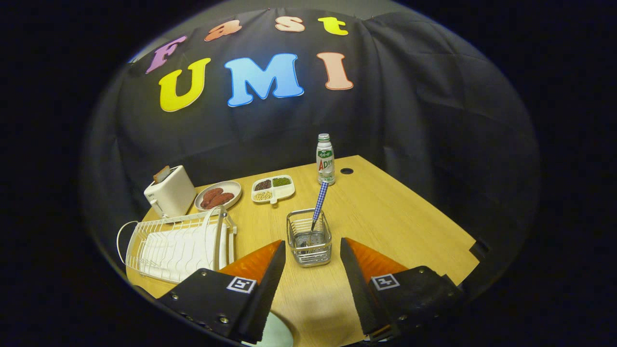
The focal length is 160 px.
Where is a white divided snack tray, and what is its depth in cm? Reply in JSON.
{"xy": [281, 192], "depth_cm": 51.0}
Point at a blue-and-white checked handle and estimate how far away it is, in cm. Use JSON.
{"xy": [324, 183], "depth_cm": 28.3}
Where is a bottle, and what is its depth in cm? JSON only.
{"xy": [324, 146], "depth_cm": 47.0}
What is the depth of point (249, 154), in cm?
65.9
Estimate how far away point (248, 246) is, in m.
0.321
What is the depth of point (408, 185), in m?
0.797
